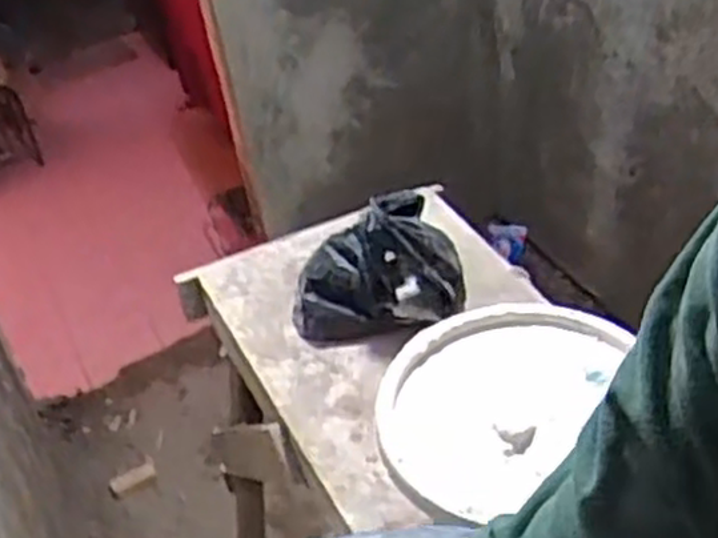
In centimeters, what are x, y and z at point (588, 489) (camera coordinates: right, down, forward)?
(8.0, 7.7, 32.9)

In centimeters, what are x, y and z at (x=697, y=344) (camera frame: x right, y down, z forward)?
(11.1, 2.5, 30.7)

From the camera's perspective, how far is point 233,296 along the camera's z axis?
1.37m

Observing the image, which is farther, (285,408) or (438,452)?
(285,408)

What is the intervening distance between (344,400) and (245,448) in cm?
31.5

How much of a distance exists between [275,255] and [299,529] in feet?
5.28

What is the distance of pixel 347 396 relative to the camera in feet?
3.92

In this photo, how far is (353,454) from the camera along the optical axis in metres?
1.12

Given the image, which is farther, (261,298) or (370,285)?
(261,298)

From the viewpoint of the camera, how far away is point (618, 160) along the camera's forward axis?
268.5 centimetres

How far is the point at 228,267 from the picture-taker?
139.2cm

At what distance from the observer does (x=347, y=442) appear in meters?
1.14

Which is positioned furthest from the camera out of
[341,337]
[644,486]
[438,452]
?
[341,337]

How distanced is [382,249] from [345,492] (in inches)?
12.05

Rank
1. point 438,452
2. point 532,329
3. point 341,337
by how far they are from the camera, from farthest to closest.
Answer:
point 341,337
point 532,329
point 438,452

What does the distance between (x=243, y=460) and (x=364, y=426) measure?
374 mm

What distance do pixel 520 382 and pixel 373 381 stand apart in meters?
0.29

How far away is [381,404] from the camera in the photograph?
94.2cm

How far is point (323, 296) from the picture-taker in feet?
4.14

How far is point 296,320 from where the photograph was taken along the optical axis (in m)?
1.29

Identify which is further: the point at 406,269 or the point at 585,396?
the point at 406,269

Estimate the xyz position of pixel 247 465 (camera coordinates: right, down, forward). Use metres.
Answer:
(-0.172, 0.302, 1.458)

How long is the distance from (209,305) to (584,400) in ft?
2.19
